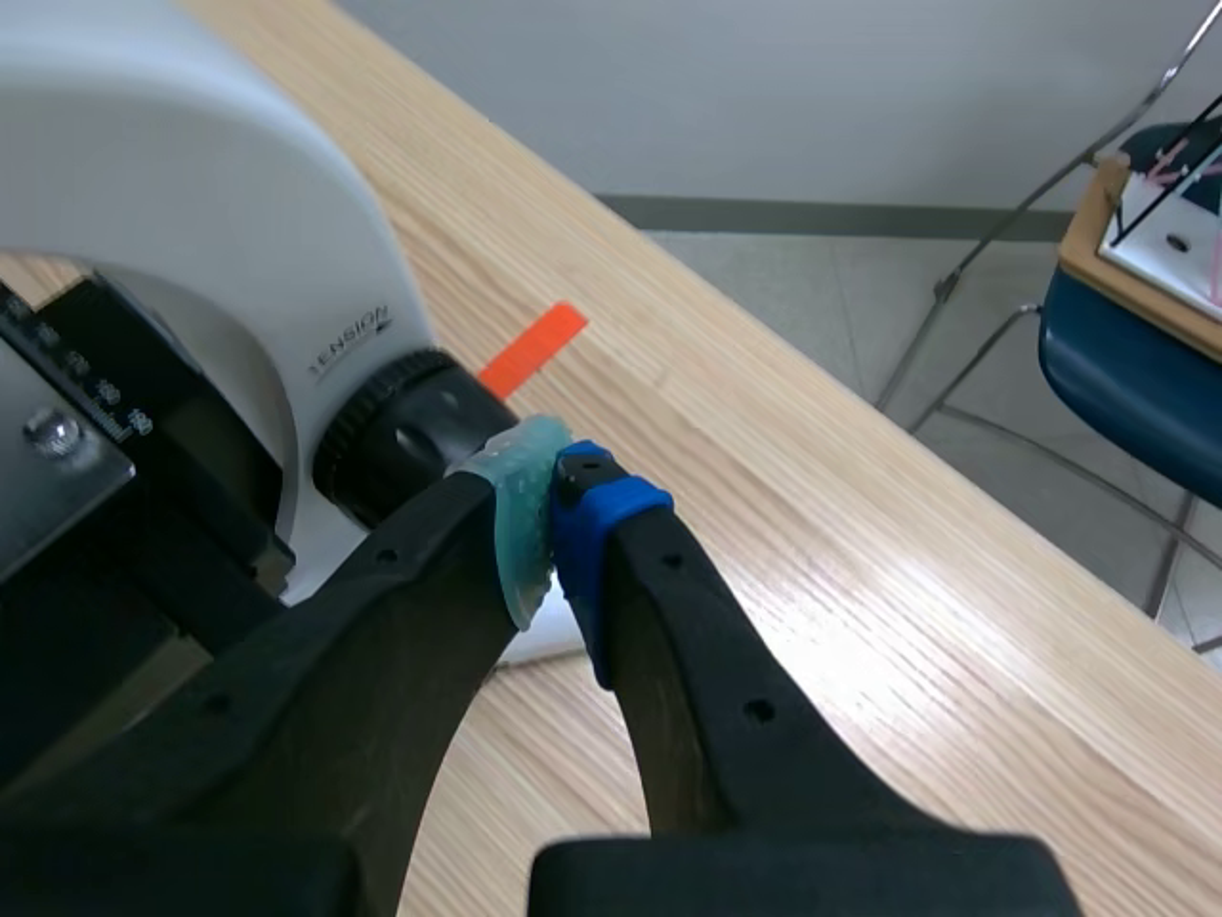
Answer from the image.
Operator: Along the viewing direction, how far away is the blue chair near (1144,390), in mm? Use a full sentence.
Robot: Relative to the camera, the blue chair near (1144,390) sits at a depth of 808 millimetres.
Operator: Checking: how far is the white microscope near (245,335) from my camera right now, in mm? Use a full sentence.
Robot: The image puts the white microscope near (245,335) at a depth of 161 millimetres.
